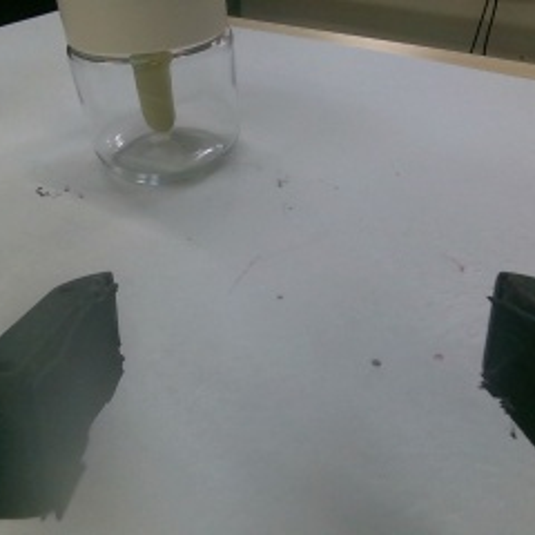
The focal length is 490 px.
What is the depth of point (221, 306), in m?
0.19
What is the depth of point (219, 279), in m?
0.20
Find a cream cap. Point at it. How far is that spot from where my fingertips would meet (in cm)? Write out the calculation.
Where the fingertips would meet: at (295, 304), depth ≈ 11.2 cm
Cream cap: at (112, 27), depth ≈ 20.8 cm
Ahead = object depth − fingertip depth = 20.8 − 11.2 = 9.6 cm
Right of the fingertips ≈ -7.1 cm
Down from the fingertips ≈ -11.3 cm
Total distance = √(ahead² + right² + down²) = √(9.6² + (-7.1)² + (-11.3)²) = 16.4 cm
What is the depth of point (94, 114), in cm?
24.7
